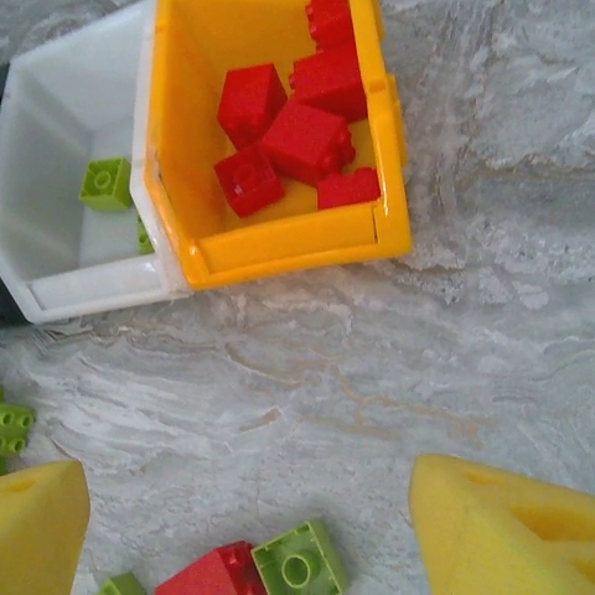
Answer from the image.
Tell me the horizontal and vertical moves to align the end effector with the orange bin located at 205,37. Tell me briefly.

Correction is 2.4 centimetres left and 9.1 centimetres up.

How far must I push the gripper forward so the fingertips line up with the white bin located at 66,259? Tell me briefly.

The white bin located at 66,259 is 25.3 centimetres ahead.

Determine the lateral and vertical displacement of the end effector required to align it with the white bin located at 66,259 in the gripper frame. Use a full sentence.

It's 12.6 centimetres left and 5.0 centimetres down in the gripper's frame.

